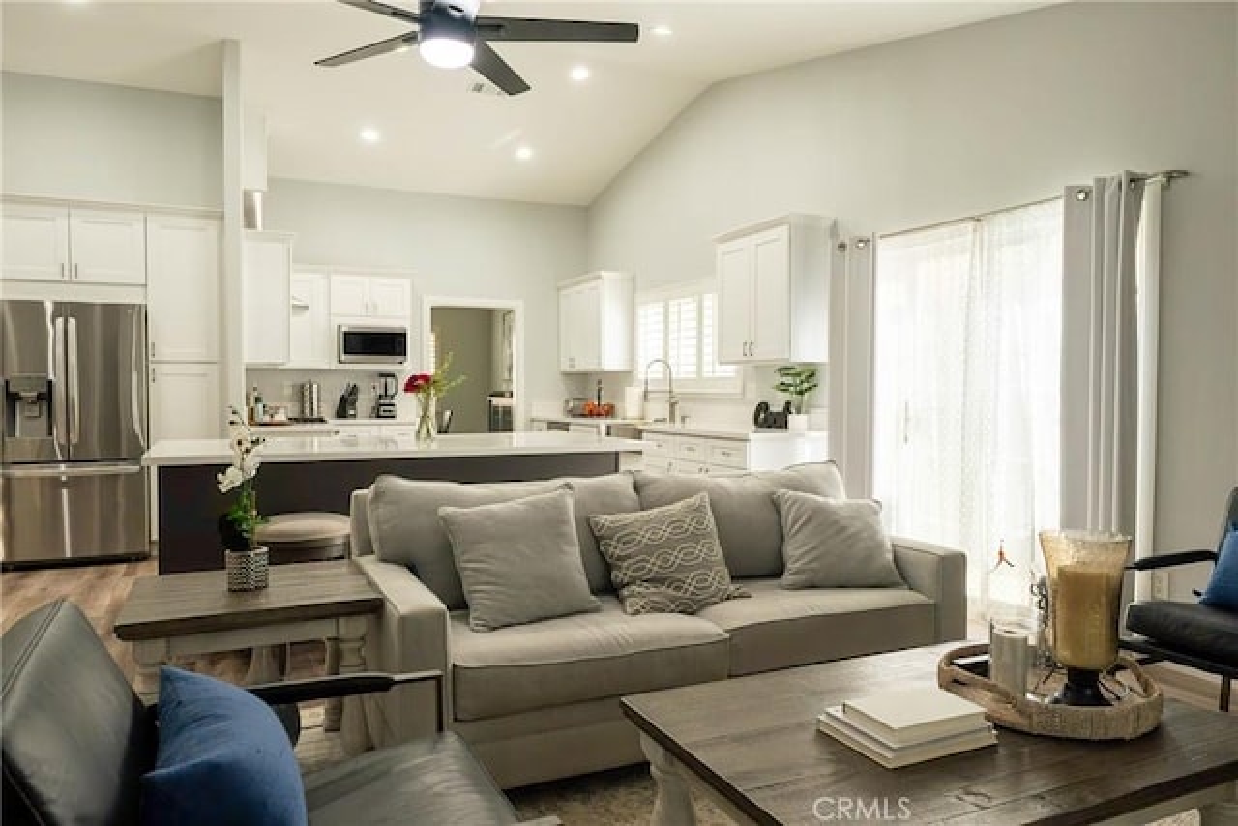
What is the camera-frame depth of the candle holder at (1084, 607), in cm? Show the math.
Edge pixels: (1084, 530), (1084, 707)
Physical span across the line of sight ≈ 37.0 cm
Span in pixels = 707 − 530 = 177 px
Focal length ≈ 850 px
Depth = focal length × physical span ÷ span in pixels = 850 × 37.0 ÷ 177 = 177.7 cm
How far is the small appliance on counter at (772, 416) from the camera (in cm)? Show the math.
Edge pixels: (752, 414), (791, 414)
Physical span across the line of sight ≈ 27.5 cm
Span in pixels = 791 − 752 = 39 px
Depth = focal length × physical span ÷ span in pixels = 850 × 27.5 ÷ 39 = 599.4 cm
